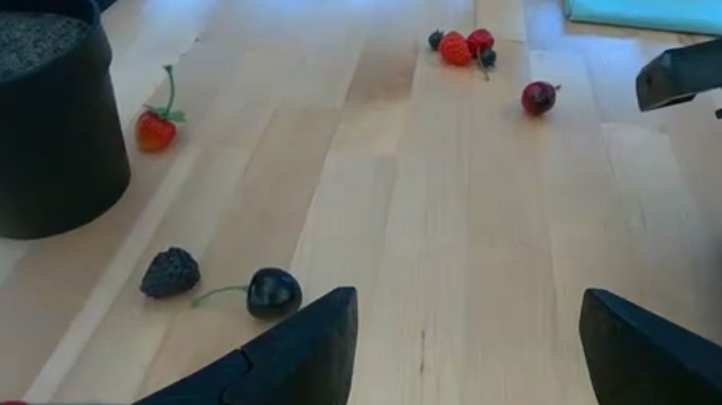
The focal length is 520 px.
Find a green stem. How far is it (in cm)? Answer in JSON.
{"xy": [232, 288], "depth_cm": 25.8}
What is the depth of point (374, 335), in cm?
24.3
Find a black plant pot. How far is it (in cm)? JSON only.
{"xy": [19, 158], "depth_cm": 23.3}
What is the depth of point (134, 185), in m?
0.305
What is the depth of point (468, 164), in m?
0.331
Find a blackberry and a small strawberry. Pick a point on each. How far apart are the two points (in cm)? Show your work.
Blackberry: pixel (172, 277), depth ≈ 24.5 cm
Small strawberry: pixel (155, 126), depth ≈ 32.2 cm
Offset in the image plane ≈ 10.0 cm
Depth offset = 32.2 − 24.5 = 7.7 cm
Total distance = √(offset in the image plane² + depth offset²) = √(10.0² + 7.7²) = 12.6 cm
